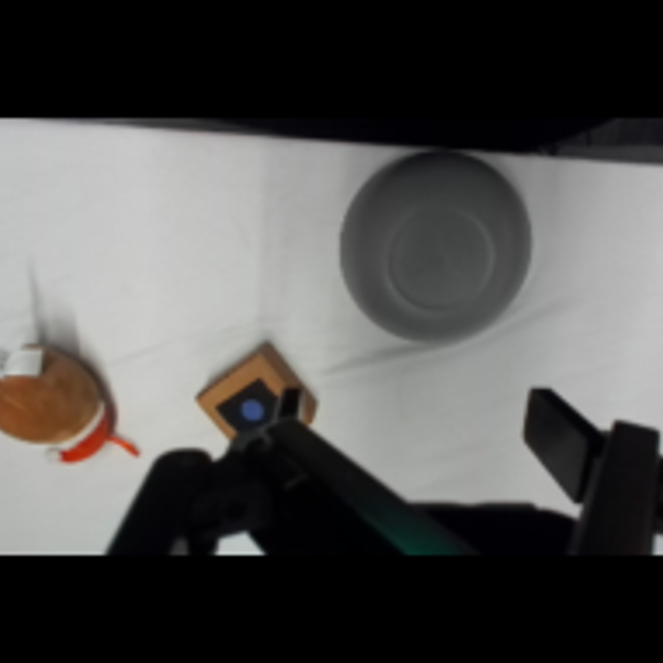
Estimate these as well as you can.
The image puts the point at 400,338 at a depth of 42 centimeters.
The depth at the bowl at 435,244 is 34 centimeters.
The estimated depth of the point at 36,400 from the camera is 39 centimeters.
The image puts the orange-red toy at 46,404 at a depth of 39 centimeters.
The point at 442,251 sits 34 centimeters from the camera.
